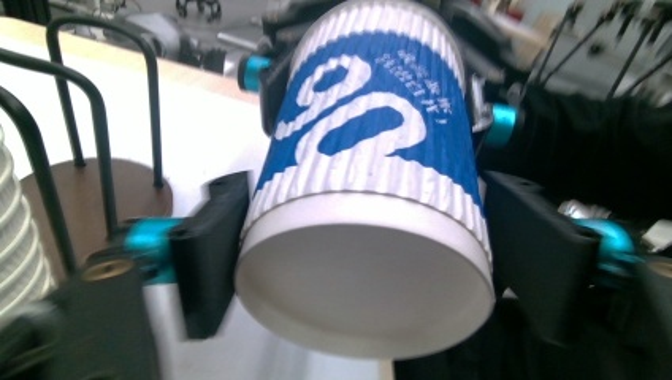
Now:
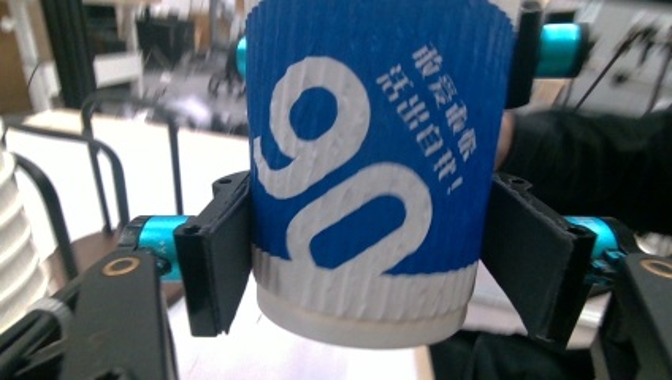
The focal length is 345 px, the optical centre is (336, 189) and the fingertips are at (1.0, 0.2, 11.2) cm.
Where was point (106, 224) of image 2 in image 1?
[78, 157]
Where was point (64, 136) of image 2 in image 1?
[37, 67]
